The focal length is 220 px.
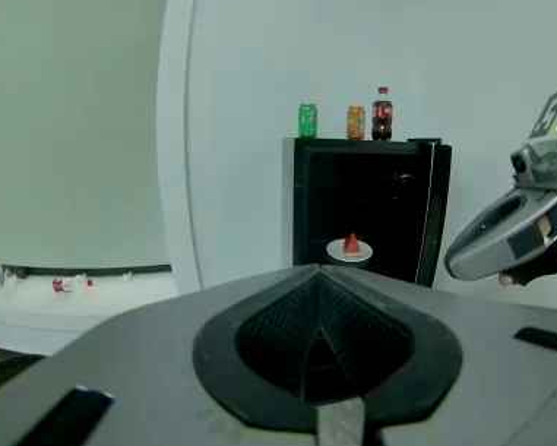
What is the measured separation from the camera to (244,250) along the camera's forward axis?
2.985 feet

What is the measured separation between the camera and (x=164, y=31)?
52.0 centimetres

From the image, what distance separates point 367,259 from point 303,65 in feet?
2.468

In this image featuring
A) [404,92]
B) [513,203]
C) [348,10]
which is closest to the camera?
[513,203]

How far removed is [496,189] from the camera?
56.1 cm

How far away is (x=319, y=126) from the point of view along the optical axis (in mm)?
812

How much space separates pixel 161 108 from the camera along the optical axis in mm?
622

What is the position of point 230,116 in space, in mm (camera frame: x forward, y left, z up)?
(709, 179, 362)

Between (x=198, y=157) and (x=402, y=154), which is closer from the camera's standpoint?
(x=402, y=154)

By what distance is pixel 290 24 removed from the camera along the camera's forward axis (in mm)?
624

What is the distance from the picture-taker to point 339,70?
2.449 ft

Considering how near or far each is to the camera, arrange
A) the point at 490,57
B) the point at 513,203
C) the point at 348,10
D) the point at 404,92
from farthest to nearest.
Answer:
the point at 404,92 > the point at 348,10 > the point at 490,57 > the point at 513,203

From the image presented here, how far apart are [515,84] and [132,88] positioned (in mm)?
1403

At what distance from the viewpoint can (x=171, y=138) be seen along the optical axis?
0.667 m

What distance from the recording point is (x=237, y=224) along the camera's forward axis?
2.826 feet

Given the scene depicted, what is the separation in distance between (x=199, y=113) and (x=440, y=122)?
953mm

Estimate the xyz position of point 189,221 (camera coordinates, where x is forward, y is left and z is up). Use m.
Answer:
(0.789, 0.316, -0.003)

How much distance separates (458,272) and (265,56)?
844 millimetres

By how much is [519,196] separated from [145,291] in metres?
1.196

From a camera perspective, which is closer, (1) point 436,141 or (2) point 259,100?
(1) point 436,141

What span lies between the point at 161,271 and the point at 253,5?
1169mm

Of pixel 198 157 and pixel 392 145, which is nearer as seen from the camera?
pixel 392 145

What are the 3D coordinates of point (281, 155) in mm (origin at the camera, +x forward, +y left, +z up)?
(813, -7, 253)
